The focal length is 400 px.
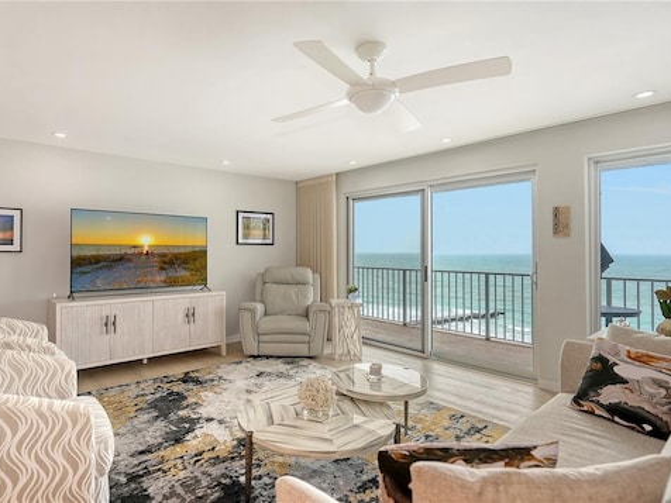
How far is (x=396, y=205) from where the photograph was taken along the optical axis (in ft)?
16.6

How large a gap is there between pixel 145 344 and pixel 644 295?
179 inches

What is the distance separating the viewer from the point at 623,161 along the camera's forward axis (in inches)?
136

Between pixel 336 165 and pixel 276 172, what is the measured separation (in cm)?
85

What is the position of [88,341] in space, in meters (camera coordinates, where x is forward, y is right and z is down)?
(3.51, -2.34, 0.85)

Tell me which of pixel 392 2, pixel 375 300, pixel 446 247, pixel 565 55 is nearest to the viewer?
pixel 392 2

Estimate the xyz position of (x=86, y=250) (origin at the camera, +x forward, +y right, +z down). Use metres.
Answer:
(3.76, -2.52, -0.01)

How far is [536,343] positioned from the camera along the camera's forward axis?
3.81m

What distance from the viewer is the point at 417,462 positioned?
2.62ft

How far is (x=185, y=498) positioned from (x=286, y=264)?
4.08 metres

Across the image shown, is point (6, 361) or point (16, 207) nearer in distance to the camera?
point (6, 361)

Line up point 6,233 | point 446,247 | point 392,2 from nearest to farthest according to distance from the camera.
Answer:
point 392,2 < point 6,233 < point 446,247

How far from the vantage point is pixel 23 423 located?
1246 millimetres

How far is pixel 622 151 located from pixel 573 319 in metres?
1.39

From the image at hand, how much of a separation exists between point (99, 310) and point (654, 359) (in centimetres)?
405

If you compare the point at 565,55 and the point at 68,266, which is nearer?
the point at 565,55

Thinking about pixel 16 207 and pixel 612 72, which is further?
pixel 16 207

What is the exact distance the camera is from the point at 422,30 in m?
1.97

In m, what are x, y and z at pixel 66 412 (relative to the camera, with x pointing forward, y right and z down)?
(1.32, -0.96, 0.58)

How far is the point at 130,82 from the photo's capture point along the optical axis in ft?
7.69

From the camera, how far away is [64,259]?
3.75 m

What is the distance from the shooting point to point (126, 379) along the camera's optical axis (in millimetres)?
3550

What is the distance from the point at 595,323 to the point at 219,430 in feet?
10.3
